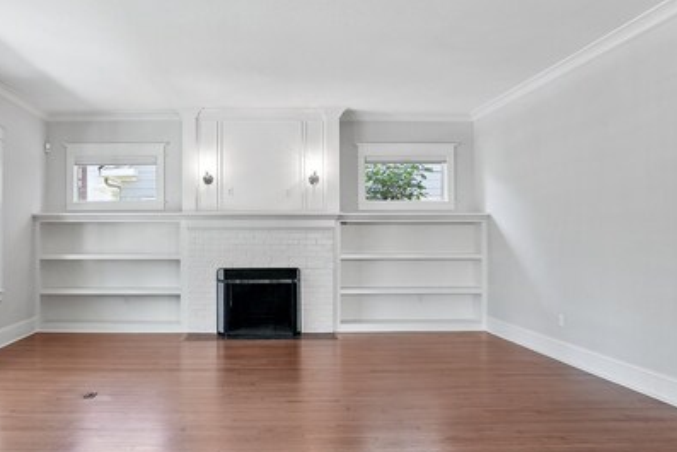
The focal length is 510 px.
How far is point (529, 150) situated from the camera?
5590 mm

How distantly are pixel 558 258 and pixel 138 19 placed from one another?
419 centimetres

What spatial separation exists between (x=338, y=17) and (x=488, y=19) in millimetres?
1082

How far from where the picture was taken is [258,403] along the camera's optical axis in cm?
339

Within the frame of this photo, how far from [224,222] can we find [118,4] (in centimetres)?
309

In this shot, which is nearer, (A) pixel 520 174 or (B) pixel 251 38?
(B) pixel 251 38

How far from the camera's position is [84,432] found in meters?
2.70

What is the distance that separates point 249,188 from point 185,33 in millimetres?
2533

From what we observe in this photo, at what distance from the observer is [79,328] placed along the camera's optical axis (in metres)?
5.76

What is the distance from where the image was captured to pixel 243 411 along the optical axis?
3.20 meters

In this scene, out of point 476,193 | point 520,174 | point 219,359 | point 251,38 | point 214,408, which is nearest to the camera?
point 214,408

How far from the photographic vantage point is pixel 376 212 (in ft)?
21.6

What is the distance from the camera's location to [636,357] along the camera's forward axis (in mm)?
4100

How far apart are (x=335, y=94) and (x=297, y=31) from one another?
1.76 meters

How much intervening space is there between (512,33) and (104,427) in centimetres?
401

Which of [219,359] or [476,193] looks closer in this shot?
[219,359]

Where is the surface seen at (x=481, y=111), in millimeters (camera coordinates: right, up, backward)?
(1697, 1388, -6554)

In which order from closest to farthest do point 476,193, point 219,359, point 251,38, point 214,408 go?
point 214,408 < point 251,38 < point 219,359 < point 476,193

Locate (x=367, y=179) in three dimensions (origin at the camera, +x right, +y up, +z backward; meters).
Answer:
(0.34, 0.59, -6.67)

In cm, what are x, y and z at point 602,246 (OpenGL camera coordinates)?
(209, -17, -446)

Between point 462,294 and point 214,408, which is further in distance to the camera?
point 462,294

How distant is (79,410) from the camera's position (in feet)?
10.1

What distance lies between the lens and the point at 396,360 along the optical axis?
4814 mm
